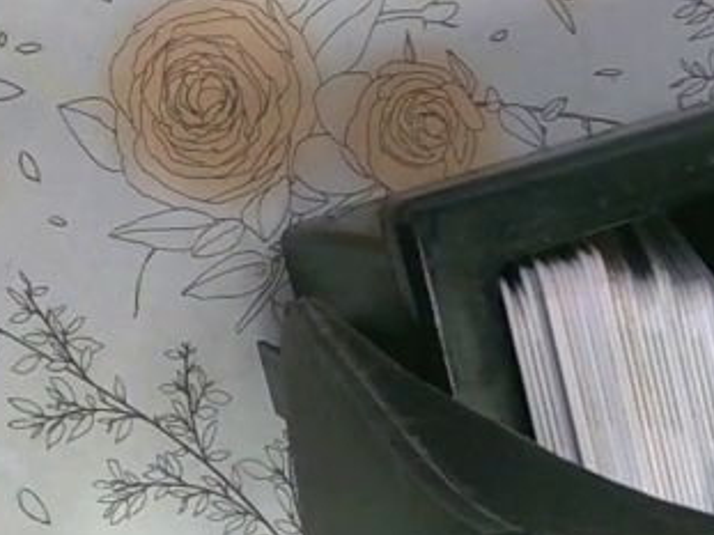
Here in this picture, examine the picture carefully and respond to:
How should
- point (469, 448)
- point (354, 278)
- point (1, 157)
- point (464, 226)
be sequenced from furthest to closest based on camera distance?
1. point (1, 157)
2. point (354, 278)
3. point (464, 226)
4. point (469, 448)

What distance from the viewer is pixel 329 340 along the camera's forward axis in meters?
0.12

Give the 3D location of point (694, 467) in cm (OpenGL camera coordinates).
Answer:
(3.9, -2.3, -13.0)

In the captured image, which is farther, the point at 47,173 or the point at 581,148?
the point at 47,173

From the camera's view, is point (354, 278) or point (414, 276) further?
point (354, 278)

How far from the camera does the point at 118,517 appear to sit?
0.18 metres

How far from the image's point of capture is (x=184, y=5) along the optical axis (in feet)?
0.58

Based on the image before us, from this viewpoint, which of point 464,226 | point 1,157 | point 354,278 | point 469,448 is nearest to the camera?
point 469,448

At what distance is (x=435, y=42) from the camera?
0.20m

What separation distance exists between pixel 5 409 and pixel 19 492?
0.01m

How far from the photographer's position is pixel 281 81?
0.18 meters

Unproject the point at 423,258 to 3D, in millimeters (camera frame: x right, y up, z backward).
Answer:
(7, 1, -112)

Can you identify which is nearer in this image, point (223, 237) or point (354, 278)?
point (354, 278)

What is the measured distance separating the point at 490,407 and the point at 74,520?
95 millimetres

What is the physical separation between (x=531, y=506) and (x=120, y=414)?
0.12 m

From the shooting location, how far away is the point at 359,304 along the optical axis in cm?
13.9

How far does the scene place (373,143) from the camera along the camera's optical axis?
193 millimetres

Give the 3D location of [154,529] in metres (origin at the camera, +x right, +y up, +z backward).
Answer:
(-0.038, -0.049, -0.183)

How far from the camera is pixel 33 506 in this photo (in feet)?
0.57

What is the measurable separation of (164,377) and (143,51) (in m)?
0.06

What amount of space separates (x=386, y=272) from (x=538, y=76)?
0.324 ft

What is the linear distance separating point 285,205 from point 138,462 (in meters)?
0.06

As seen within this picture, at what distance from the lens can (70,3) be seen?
169 millimetres
